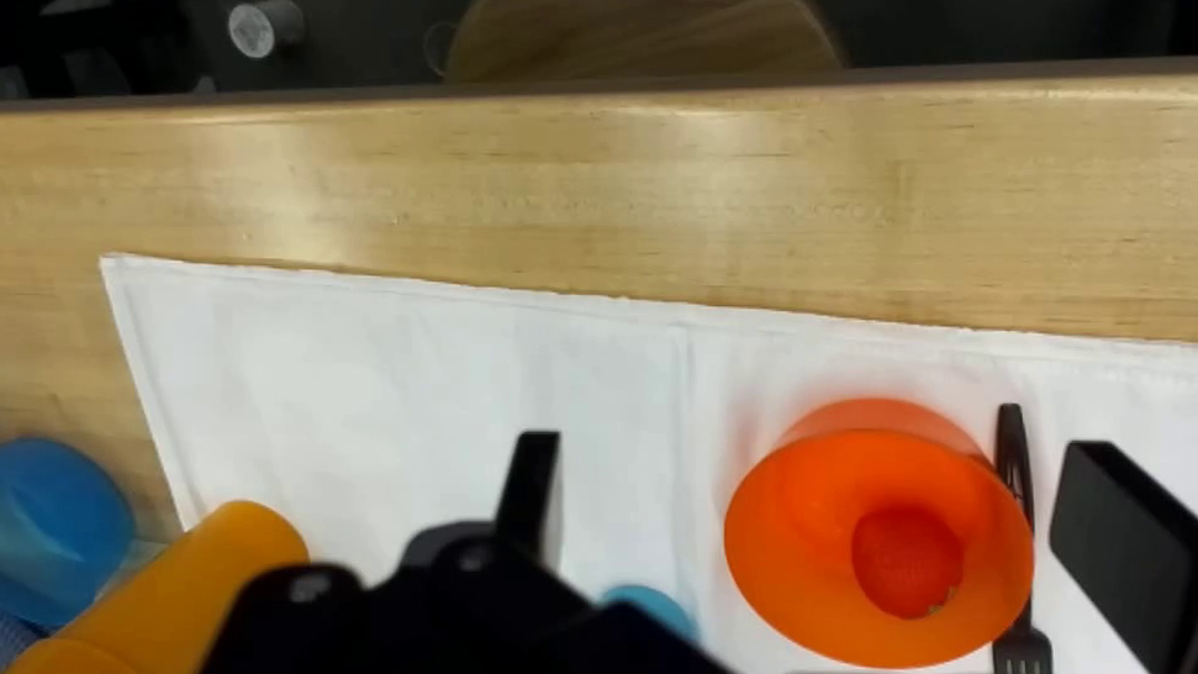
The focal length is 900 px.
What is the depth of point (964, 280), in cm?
35.2
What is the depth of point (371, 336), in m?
0.440
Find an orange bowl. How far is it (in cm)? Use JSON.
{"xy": [777, 546], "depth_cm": 40.2}
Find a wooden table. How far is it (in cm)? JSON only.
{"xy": [475, 201], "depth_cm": 39.3}
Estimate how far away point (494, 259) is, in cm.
40.4
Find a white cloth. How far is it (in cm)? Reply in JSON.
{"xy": [415, 386], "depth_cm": 44.8}
